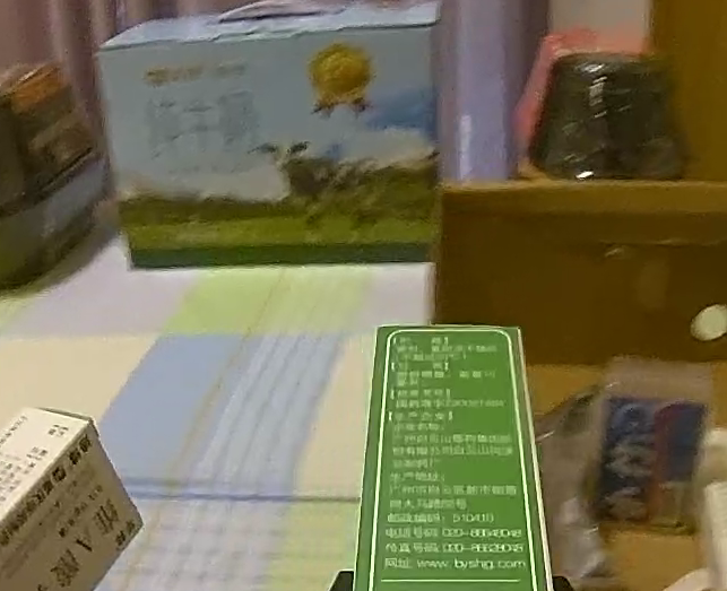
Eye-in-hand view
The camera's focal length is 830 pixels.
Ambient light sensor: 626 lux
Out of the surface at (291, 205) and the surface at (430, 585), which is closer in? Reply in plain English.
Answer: For the surface at (291, 205) versus the surface at (430, 585), closer to the camera is the surface at (430, 585).
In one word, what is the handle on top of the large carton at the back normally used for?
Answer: Carrying
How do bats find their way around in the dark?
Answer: Most bats make high-pitched calls and listen for the echoes.
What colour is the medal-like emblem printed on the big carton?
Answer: Gold or yellow
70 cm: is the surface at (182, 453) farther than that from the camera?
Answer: No
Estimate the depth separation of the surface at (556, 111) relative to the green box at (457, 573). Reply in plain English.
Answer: Seen from the camera, the surface at (556, 111) lies further off than the green box at (457, 573) by about 50.4 cm.
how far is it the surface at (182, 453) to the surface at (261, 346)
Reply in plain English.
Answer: The estimated distance from the surface at (261, 346) to the surface at (182, 453) is 12.3 cm.
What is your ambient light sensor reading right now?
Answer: 626 lux
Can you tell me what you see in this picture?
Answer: A box covered in printed text is held up close over a checked tablecloth, with a large carton, a smaller printed box and some clutter around it.
